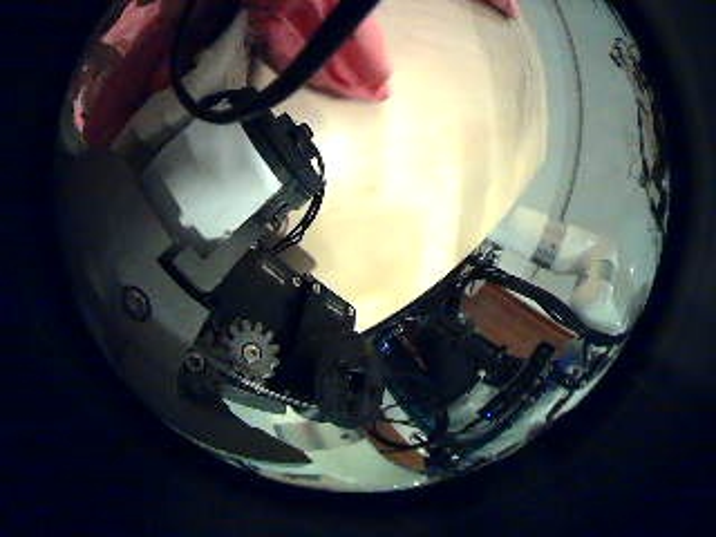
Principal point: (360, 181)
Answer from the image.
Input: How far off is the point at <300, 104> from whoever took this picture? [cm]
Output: 6.5 centimetres
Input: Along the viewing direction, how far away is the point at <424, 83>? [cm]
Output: 9.0 centimetres
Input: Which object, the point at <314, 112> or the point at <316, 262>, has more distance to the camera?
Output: the point at <316, 262>
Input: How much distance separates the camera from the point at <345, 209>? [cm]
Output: 8.9 centimetres
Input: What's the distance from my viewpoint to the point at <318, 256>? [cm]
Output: 8.9 centimetres
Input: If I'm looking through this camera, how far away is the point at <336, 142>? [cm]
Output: 7.7 centimetres
